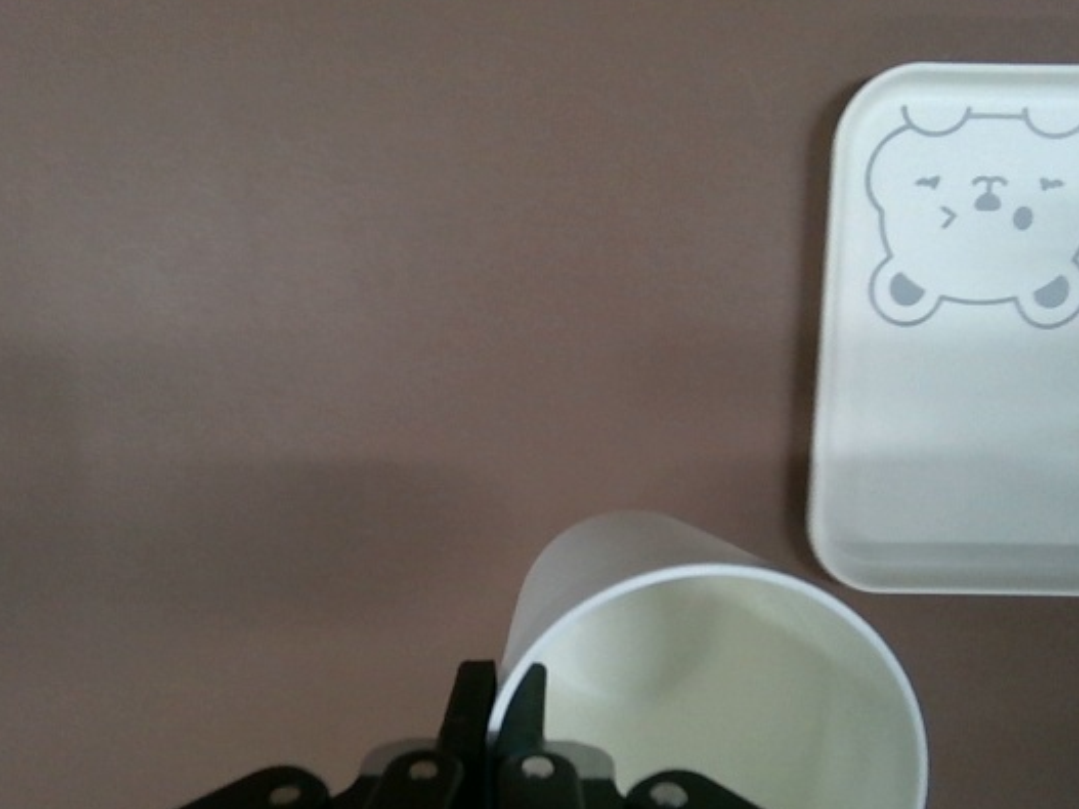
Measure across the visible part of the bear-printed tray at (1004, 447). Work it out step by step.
Actual size ≈ 22.3 cm
Edge pixels: (1002, 593), (1008, 67)
Size in pixels = √((1008 - 1002)² + (593 - 67)²) = 526 px
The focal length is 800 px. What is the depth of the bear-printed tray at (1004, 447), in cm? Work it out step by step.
Distance from the camera = focal length · actual size / size in pixels = 800 · 22.3 / 526 = 33.9 cm
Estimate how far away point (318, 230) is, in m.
0.342
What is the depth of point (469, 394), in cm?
35.1
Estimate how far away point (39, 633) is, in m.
0.373
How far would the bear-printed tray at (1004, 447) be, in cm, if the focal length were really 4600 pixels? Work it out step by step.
Distance from the camera = focal length · actual size / size in pixels = 4600 · 22.3 / 526 = 195.0 cm
